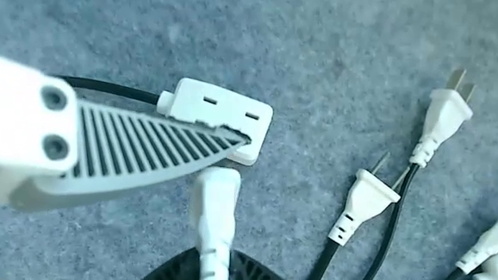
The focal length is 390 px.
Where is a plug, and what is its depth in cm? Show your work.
Location: (449, 110)
Opposite edges: (428, 107), (455, 132)
Span in pixels = sqrt((455 - 428)^2 + (132 - 107)^2) = 37 px
Physical span ≈ 1.8 cm
Depth = focal length * physical span / span in pixels = 390 * 1.8 / 37 = 19.0 cm
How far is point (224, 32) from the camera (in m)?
0.21
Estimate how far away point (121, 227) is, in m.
0.20
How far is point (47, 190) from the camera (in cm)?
8.2
